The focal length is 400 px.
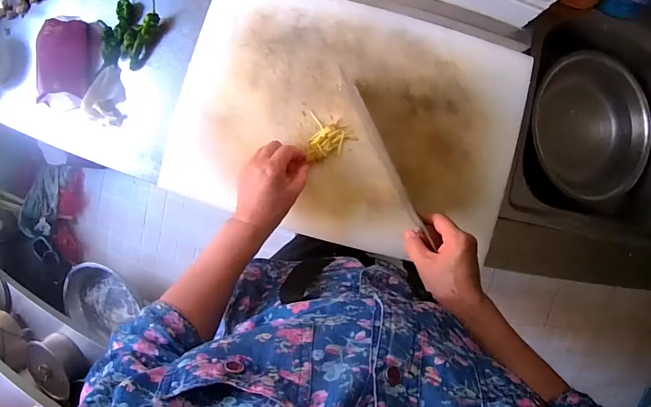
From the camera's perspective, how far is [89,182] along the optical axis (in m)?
1.442

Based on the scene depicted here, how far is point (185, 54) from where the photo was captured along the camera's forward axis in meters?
0.558

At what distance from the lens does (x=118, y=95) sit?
1.916 feet

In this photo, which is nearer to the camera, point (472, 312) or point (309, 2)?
point (472, 312)

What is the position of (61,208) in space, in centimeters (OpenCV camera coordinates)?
(-110.4, 6.7, 139.4)

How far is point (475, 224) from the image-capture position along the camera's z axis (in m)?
0.542

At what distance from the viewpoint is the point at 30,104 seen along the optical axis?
0.600 metres

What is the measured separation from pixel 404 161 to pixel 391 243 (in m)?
0.118

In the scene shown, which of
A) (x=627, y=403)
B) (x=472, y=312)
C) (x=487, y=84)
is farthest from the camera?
(x=627, y=403)

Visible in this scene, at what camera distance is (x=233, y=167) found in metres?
0.559

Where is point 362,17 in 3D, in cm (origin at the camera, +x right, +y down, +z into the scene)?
(4.9, -26.6, 52.7)

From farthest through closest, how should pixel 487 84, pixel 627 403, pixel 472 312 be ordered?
pixel 627 403
pixel 487 84
pixel 472 312

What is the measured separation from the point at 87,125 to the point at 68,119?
0.048 metres

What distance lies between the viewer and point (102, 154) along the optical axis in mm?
582

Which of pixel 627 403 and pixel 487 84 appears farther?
pixel 627 403

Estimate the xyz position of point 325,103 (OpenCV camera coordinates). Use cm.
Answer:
(-0.1, -13.8, 54.2)

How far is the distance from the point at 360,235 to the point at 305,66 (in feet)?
0.824

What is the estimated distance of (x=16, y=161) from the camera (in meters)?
1.290

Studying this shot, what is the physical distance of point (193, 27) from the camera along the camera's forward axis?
1.829 feet

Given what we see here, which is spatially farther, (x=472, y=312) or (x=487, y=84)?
(x=487, y=84)

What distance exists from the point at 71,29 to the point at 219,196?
38.7cm

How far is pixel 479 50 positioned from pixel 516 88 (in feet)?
0.261

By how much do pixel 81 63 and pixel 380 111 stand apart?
51.0cm
